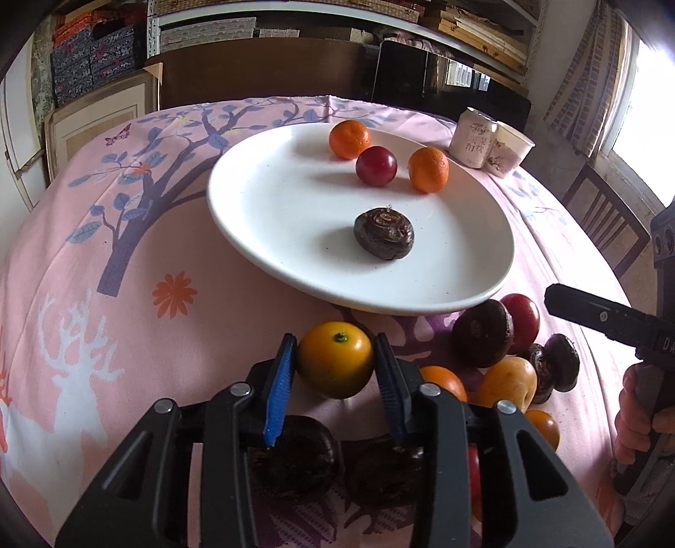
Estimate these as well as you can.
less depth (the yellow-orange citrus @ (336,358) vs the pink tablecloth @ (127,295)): The yellow-orange citrus
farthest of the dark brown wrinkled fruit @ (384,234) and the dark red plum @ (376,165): The dark red plum
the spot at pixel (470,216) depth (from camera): 222 mm
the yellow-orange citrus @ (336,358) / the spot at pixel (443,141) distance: 446 mm
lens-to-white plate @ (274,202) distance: 198 mm
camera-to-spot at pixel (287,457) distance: 84 mm
